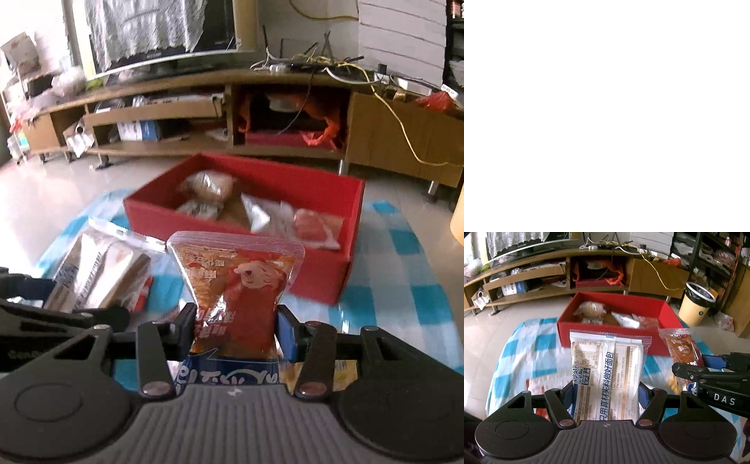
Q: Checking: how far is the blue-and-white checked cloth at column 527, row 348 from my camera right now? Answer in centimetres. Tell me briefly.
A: 28.5 centimetres or so.
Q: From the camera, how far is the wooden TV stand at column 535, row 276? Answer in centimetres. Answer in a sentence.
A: The depth is 64.6 centimetres.
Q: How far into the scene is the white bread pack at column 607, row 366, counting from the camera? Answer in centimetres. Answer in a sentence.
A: It's 13.9 centimetres away.
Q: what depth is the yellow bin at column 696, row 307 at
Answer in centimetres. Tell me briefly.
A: Looks like 73.2 centimetres.
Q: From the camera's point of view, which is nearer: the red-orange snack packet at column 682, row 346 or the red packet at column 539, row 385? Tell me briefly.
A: Looks like the red-orange snack packet.
